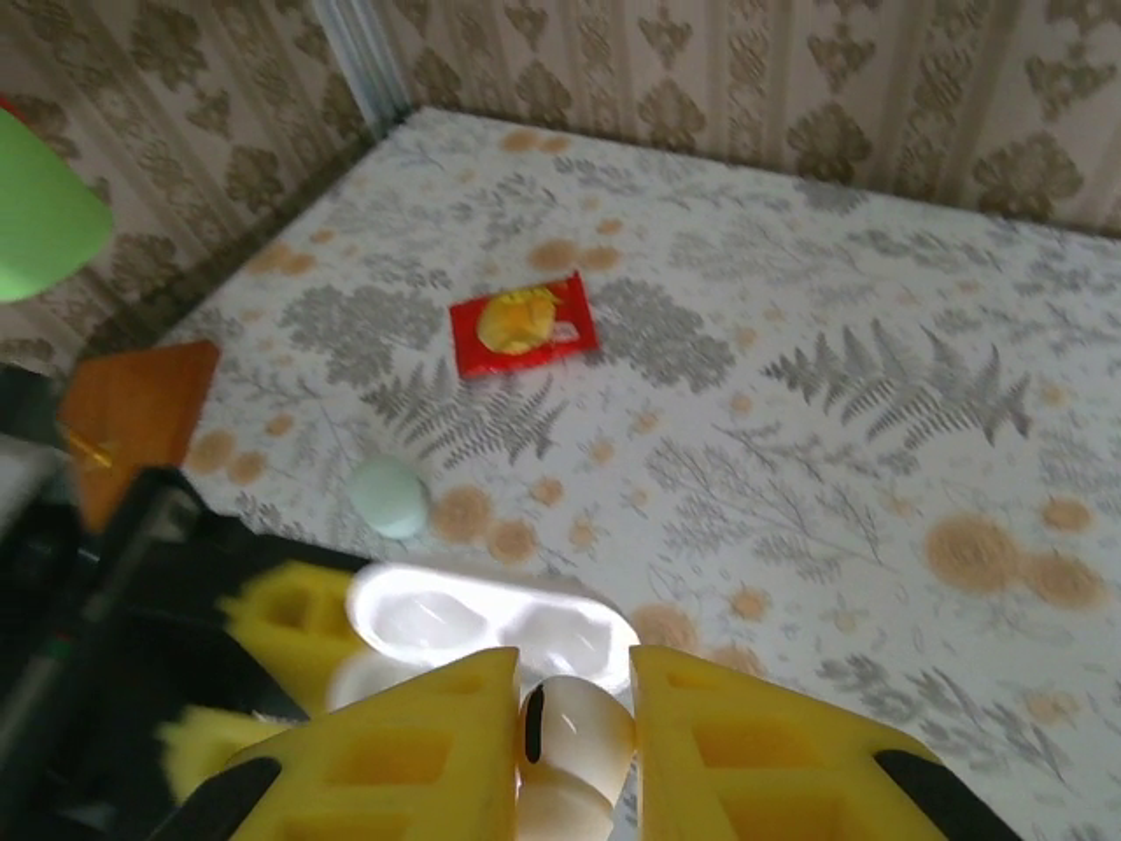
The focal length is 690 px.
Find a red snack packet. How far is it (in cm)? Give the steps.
Pixel: (519, 328)
Opposite edges: (453, 345), (589, 310)
Apparent span = sqrt((589 - 453)^2 + (345 - 310)^2) = 140 px
Actual span ≈ 10.4 cm
Depth = focal length * actual span / apparent span = 690 * 10.4 / 140 = 51.3 cm
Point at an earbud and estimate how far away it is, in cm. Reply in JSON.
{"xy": [578, 731], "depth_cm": 8.6}
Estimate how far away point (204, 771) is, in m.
0.128
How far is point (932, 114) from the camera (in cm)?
48.5
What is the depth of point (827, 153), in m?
0.551
